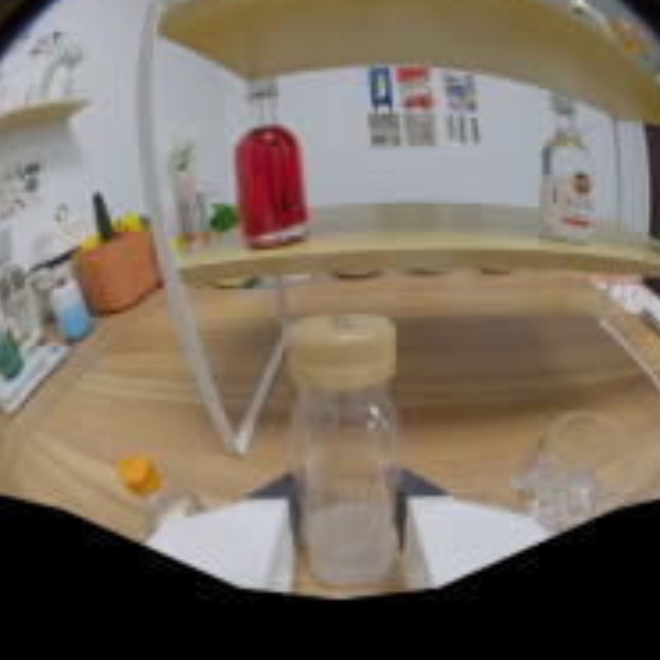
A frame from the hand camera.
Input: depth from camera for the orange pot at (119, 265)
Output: About 51.3 centimeters.
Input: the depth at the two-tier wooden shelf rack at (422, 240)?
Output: About 15.2 centimeters.
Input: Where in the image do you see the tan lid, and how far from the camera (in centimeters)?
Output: (344, 351), 8.4 centimeters
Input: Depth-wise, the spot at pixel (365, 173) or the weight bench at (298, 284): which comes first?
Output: No weight bench visible.
